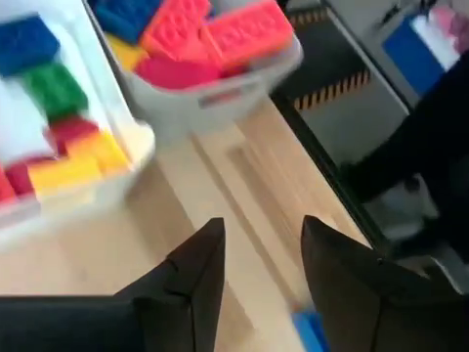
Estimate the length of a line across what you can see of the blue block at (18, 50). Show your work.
Real size ≈ 3.7 cm
Opposite edges: (11, 22), (23, 70)
Size in the image = √((23 − 11)² + (70 − 22)²) = 49 px
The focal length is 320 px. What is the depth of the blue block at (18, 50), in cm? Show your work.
Depth = focal length × real size / size in the image = 320 × 3.7 / 49 = 24.2 cm
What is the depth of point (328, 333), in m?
0.083
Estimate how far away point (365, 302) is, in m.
0.063
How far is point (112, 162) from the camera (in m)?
0.223
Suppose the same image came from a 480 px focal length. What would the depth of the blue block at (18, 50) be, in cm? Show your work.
Depth = focal length × real size / size in the image = 480 × 3.7 / 49 = 36.2 cm
